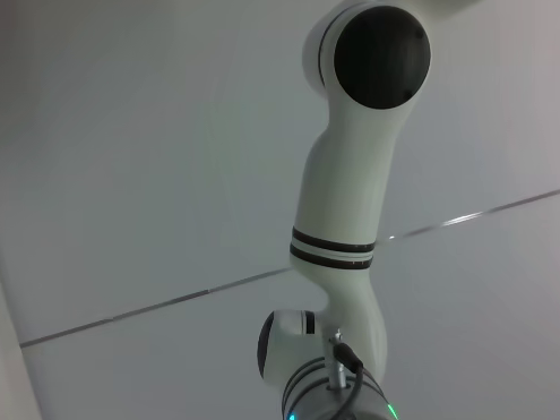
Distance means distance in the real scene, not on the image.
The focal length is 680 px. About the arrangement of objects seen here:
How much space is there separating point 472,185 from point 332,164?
1.343 ft

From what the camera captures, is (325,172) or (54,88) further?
(54,88)

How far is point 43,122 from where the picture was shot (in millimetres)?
716

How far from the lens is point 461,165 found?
0.818m

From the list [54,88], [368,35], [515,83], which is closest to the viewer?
[368,35]

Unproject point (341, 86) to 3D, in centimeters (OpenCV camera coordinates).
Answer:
(3.9, -7.8, 43.8)

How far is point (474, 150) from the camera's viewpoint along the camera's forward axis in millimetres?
818

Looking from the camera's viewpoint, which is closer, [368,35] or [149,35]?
[368,35]

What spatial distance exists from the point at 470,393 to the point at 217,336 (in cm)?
32.4

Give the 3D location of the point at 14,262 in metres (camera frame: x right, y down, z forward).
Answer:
(-0.285, 0.056, 0.731)

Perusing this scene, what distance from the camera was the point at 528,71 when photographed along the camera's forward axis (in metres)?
0.818

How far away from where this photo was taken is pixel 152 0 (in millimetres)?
721

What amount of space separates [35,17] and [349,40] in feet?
1.342

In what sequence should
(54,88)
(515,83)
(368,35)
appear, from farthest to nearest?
(515,83)
(54,88)
(368,35)

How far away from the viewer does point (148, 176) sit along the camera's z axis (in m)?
0.746

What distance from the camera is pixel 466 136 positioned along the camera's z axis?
0.814 m

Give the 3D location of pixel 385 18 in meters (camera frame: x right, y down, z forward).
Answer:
(0.064, -0.116, 0.424)

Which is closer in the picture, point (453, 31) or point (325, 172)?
point (325, 172)

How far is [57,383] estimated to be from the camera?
0.755 m

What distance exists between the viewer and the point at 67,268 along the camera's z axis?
743 mm

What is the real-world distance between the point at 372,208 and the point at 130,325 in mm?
392

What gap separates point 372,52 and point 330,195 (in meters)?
0.099

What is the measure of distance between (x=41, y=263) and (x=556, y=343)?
629mm
